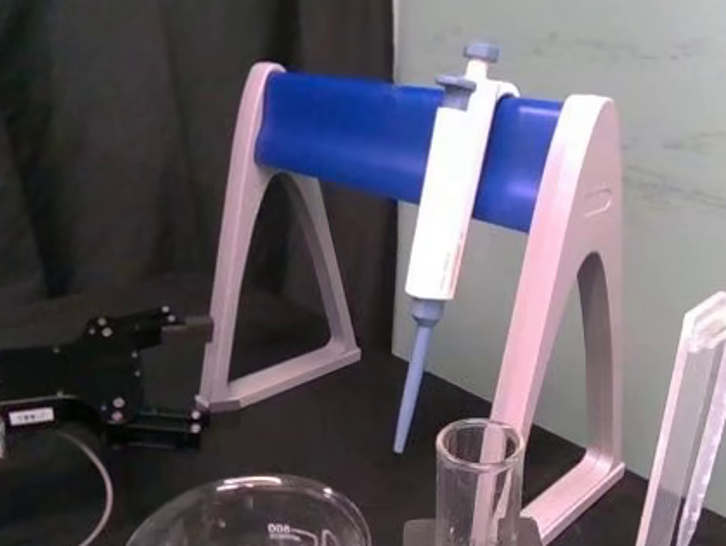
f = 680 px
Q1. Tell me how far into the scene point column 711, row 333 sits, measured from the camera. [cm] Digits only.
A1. 30.1

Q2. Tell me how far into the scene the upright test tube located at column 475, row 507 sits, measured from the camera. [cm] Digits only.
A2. 13.0

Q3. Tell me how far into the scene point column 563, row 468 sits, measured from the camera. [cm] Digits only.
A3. 51.2

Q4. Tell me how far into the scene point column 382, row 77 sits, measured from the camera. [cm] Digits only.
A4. 98.1

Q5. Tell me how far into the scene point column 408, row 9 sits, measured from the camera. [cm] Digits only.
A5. 95.8

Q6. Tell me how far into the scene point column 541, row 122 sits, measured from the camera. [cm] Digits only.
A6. 36.2

